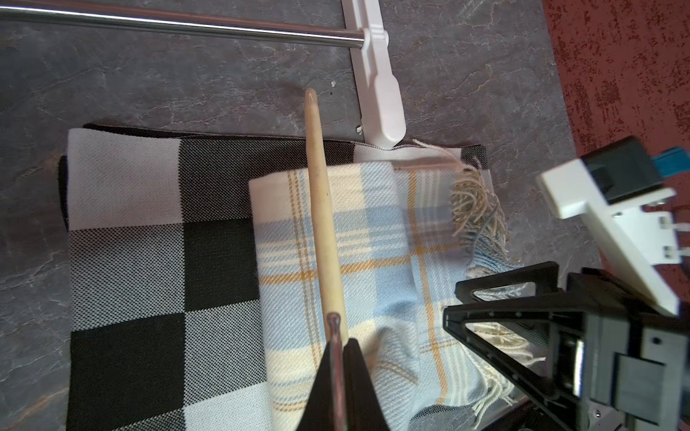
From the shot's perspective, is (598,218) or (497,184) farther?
(497,184)

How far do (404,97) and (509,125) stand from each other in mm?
195

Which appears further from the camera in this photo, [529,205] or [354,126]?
[529,205]

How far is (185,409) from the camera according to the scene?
20.4 cm

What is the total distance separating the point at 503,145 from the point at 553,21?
13.50 inches

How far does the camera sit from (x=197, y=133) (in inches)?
9.33

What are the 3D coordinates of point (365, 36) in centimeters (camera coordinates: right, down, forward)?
(2.6, -18.6, 27.2)

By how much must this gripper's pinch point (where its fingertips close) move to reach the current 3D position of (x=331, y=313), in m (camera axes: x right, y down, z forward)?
(-0.004, -0.012, 0.003)

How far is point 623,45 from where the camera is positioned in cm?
41.1

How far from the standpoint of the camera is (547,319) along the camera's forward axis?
0.438ft

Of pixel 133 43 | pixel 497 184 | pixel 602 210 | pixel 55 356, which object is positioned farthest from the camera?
pixel 497 184

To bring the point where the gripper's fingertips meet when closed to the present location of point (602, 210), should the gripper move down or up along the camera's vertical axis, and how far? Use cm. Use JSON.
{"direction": "up", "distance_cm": 5.2}

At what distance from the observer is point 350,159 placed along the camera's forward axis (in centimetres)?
28.2

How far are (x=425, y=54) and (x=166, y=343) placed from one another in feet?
1.444

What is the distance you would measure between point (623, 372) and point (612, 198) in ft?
0.274

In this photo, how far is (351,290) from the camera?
0.209 metres

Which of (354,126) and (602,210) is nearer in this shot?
(602,210)

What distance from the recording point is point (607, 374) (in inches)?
4.63

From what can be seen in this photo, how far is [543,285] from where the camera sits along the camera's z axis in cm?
19.4

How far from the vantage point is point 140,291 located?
8.01 inches

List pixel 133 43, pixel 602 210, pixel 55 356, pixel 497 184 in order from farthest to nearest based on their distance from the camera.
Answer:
pixel 497 184 → pixel 133 43 → pixel 55 356 → pixel 602 210

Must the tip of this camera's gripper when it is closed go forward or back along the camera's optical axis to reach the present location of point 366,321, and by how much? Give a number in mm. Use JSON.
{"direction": "forward", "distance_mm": 123}

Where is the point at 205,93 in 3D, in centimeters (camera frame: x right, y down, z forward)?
(-14.0, -11.6, 24.8)

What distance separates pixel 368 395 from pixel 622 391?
14.1 cm

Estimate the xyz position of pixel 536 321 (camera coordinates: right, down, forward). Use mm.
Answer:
(110, 57, 137)

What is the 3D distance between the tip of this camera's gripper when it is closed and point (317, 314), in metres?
0.132

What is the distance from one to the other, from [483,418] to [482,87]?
439 mm
